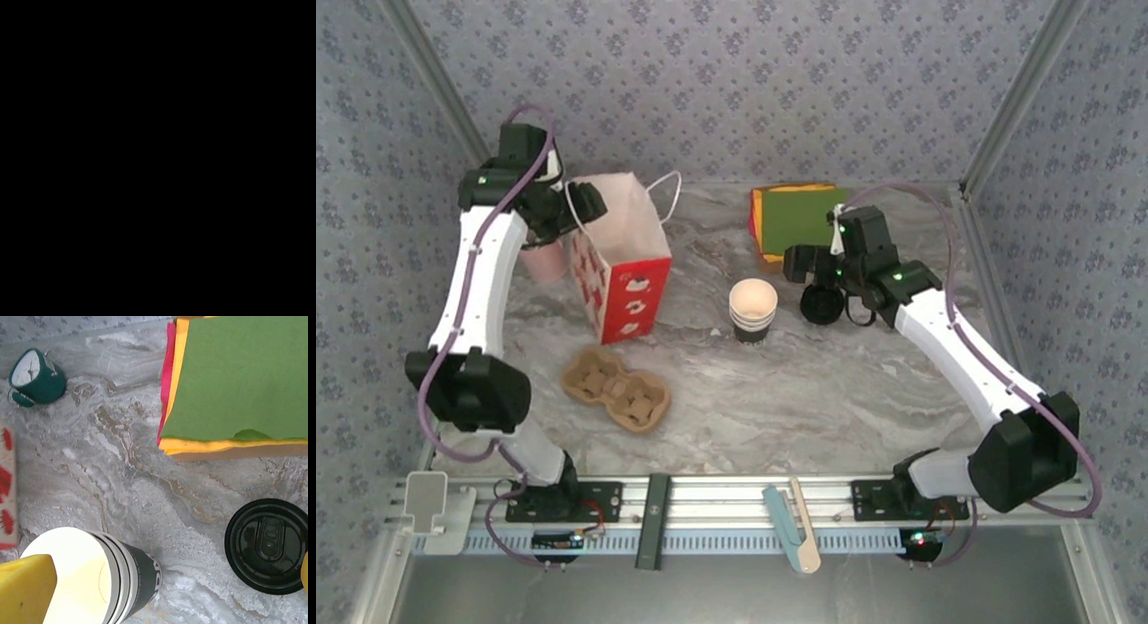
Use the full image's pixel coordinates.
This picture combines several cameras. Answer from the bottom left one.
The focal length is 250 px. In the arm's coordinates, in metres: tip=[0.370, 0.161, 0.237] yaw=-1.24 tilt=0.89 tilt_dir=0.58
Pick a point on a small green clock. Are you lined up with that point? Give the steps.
Small green clock: at (35, 379)
Spot straight below the gripper: (232, 573)
Error right in the picture ≈ -0.288 m
Error up in the picture ≈ 0.307 m
Picture right, in the arm's axes = (cos(yaw), sin(yaw)) = (cos(-1.24), sin(-1.24)) = (0.325, -0.946)
Picture up, in the arm's axes = (-sin(yaw), cos(yaw)) = (0.946, 0.325)
Move = error right × picture right + error up × picture up = -0.288 × (0.325, -0.946) + 0.307 × (0.946, 0.325) = (0.197, 0.372) m
Target = tip + move = (0.370, 0.161) + (0.197, 0.372) = (0.567, 0.533) m
Distance to move = √(0.197² + 0.372²) = 0.421 m
Lined up (within 0.02 m)? 0.421 ≥ 0.02, so no
